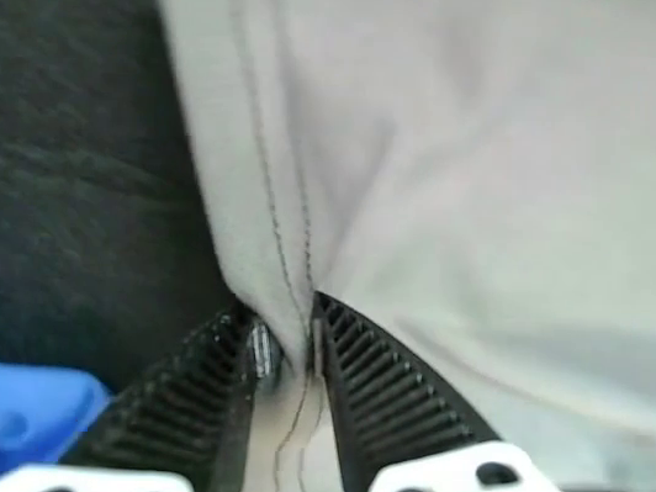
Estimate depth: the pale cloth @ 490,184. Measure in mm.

147

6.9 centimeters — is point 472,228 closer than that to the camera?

No

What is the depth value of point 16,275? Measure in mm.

146

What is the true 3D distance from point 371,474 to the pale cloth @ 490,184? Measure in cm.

8.9

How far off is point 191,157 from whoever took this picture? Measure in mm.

131

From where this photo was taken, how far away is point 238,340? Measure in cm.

11.4

